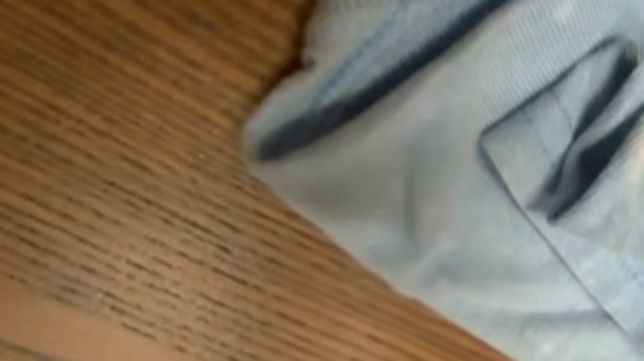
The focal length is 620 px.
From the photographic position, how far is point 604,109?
4.89 inches

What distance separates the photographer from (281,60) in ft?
0.402

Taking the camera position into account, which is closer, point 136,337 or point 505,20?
point 505,20

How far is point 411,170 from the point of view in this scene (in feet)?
0.426

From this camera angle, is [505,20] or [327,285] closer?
[505,20]

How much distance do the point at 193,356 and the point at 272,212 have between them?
1.62 inches

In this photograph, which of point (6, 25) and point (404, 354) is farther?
point (404, 354)

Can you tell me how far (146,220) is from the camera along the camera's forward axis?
13.5 centimetres

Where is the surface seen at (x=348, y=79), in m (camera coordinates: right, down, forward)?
(0.006, -0.020, 0.123)

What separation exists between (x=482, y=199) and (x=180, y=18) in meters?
0.070

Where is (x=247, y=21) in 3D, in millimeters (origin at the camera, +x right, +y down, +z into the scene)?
(-14, -29, 120)

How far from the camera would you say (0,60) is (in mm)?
124

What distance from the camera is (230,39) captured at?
0.121 m

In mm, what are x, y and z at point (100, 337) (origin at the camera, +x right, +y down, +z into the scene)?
(-50, 36, 145)

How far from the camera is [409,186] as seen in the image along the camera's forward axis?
0.131m

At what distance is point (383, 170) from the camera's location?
130mm

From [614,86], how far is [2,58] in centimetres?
11.9

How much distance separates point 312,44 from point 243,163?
28 mm

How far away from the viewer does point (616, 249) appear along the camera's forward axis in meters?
0.135

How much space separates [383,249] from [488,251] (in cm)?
2.4

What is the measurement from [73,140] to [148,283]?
0.034 m
